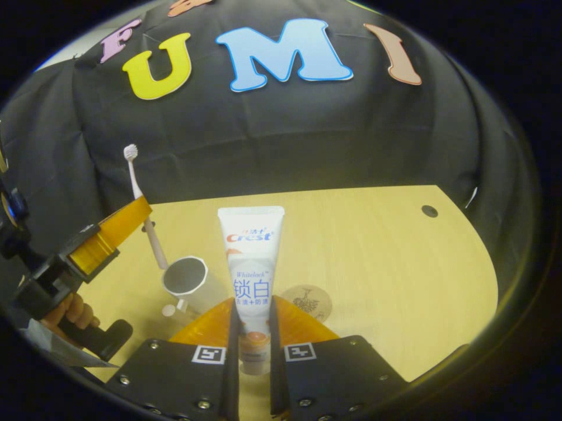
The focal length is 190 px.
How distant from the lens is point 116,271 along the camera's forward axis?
1.112 ft

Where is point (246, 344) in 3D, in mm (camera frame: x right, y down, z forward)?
(-22, 123, 114)

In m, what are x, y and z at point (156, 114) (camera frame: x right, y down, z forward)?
(-0.441, -0.417, 0.498)

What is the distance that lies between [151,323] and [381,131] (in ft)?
2.64

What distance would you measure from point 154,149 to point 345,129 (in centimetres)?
69.2

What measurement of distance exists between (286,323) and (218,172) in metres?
0.63

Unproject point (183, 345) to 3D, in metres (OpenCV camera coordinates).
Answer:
(-0.043, 0.074, 0.058)

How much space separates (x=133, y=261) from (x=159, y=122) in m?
0.56

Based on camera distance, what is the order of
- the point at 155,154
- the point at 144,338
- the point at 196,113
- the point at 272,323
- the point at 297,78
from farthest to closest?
the point at 155,154 → the point at 196,113 → the point at 297,78 → the point at 144,338 → the point at 272,323

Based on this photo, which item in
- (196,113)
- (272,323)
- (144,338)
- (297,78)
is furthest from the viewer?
(196,113)

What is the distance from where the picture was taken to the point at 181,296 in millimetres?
194

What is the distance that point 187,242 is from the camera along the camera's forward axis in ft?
1.42

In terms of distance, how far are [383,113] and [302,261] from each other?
53.4 cm

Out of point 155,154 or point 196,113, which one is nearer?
point 196,113

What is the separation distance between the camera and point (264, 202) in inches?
22.33

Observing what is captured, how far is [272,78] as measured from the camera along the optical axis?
423 mm

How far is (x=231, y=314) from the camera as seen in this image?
0.11m

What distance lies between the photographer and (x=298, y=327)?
92mm

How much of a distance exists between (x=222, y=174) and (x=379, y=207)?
533 mm

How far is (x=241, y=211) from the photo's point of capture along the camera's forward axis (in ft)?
0.34

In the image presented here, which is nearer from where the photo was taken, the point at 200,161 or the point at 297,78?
the point at 297,78

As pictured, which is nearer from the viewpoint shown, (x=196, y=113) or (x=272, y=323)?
(x=272, y=323)

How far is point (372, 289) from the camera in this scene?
0.28 meters
